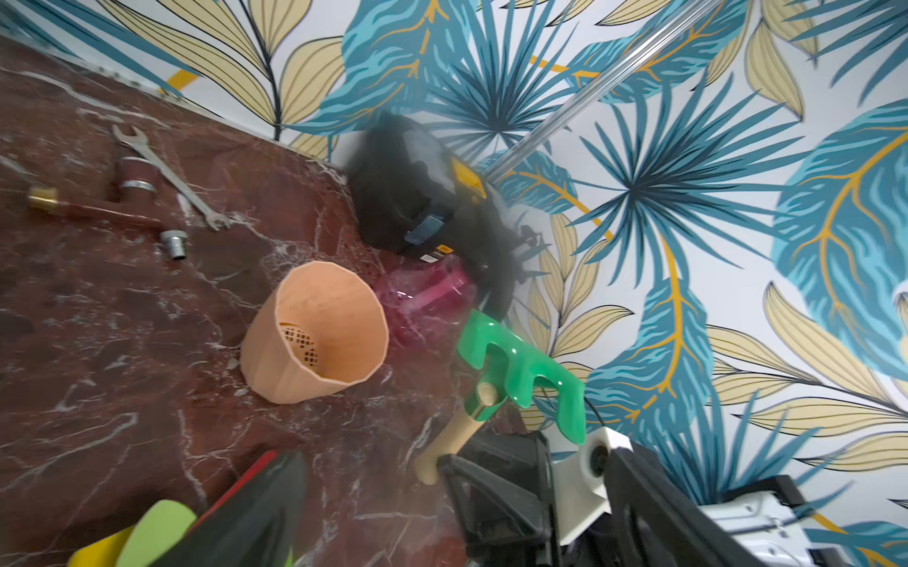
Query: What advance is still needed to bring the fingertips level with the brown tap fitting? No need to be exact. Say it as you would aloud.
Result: Two hundred seventy millimetres
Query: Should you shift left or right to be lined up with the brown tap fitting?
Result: Left
